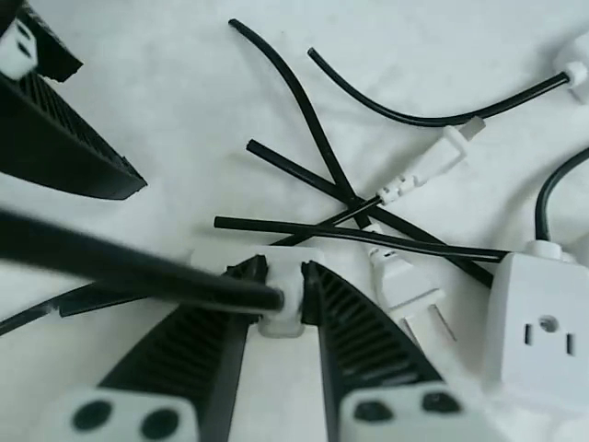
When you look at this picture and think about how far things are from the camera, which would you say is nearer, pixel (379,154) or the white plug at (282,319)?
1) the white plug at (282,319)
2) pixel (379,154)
1)
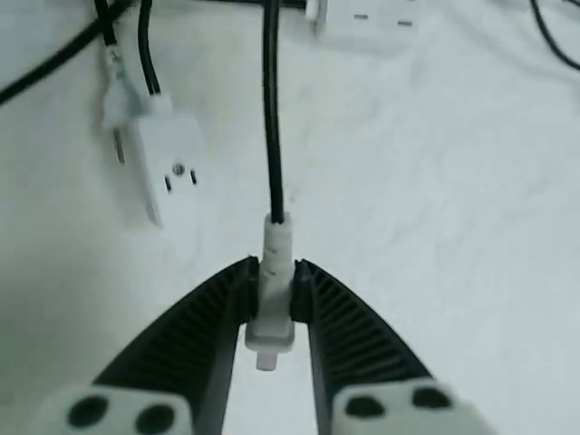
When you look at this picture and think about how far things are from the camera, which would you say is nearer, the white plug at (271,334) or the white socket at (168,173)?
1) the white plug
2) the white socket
1)
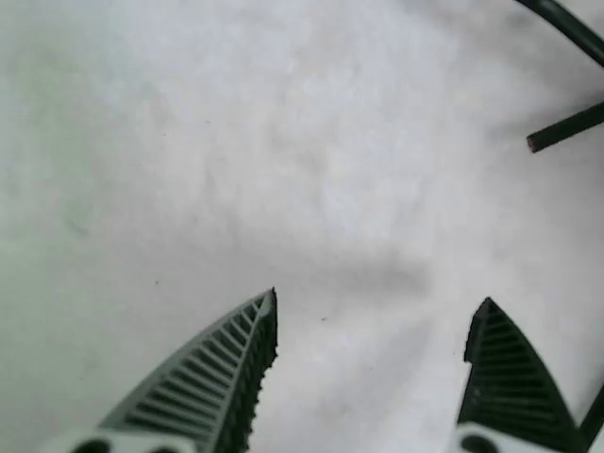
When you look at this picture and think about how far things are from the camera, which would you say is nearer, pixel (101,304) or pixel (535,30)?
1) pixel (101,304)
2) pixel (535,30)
2)
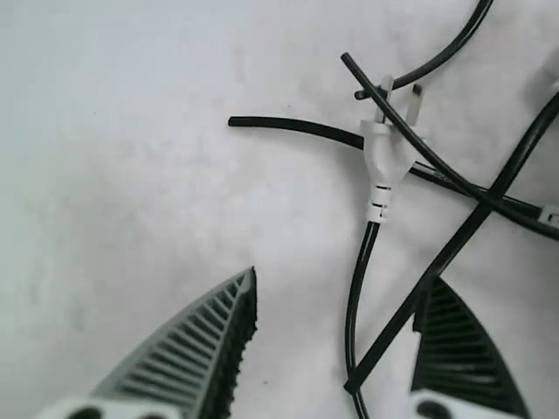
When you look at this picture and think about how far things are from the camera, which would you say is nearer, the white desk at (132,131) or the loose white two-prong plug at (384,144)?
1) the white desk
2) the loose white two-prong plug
2)
